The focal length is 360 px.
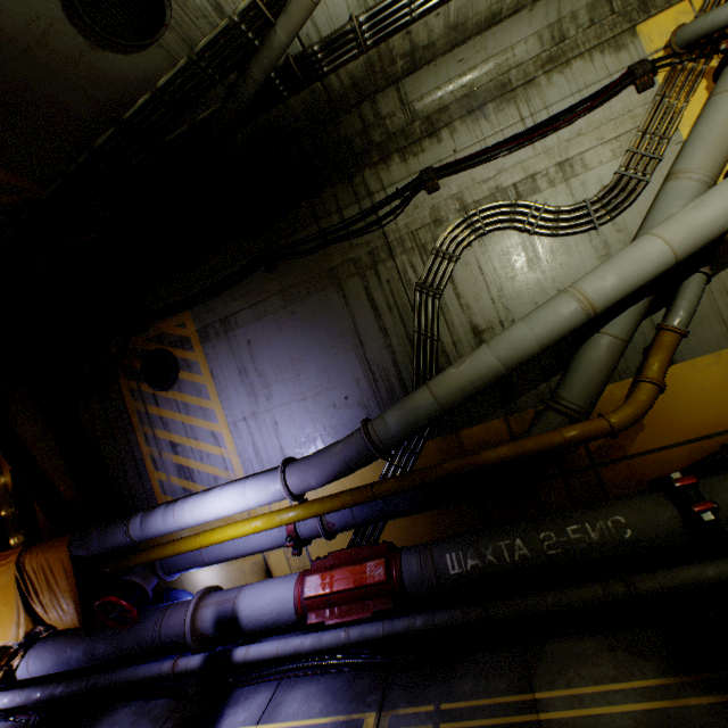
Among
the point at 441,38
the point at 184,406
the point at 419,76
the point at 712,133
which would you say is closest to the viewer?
the point at 712,133

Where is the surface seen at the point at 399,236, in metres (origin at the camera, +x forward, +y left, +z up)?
(5.85, -0.58, 2.06)

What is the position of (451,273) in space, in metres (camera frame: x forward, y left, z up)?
(5.61, -1.34, 1.39)

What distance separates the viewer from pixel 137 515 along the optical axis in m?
5.96

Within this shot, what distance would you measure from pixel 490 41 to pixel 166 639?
1017 cm

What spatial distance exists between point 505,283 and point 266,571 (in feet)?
21.2

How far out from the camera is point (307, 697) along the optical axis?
4.14m

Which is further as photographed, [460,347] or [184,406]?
[184,406]

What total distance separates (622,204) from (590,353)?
7.24ft

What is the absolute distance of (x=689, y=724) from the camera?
2646 mm

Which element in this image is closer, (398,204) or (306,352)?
(398,204)

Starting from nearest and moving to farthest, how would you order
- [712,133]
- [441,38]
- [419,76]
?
[712,133], [441,38], [419,76]

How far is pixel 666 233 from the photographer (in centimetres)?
394

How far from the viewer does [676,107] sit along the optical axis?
4.80 metres

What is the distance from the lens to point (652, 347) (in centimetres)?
445

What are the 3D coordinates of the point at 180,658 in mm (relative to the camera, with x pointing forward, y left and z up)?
(5301, 2675, -4282)

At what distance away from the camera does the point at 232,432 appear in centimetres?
674

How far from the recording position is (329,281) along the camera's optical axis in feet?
20.3

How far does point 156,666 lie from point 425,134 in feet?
29.4

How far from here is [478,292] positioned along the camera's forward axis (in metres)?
5.57

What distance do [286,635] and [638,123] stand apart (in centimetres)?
888

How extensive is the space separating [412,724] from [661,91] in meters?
7.93

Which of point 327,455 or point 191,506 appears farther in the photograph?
point 191,506
